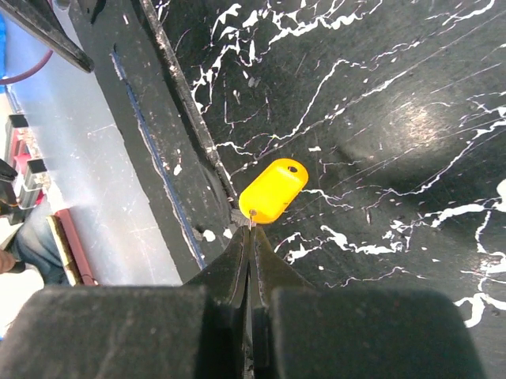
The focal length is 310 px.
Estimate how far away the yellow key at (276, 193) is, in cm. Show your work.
Actual size ≈ 2.0 cm
Opposite edges: (258, 177), (288, 204)
Apparent size = sqrt((288 - 258)^2 + (204 - 177)^2) = 40 px
Depth = focal length * actual size / apparent size = 310 * 2.0 / 40 = 15.5 cm
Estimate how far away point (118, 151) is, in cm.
39.8
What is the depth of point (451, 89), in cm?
14.6
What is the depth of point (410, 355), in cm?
2.9
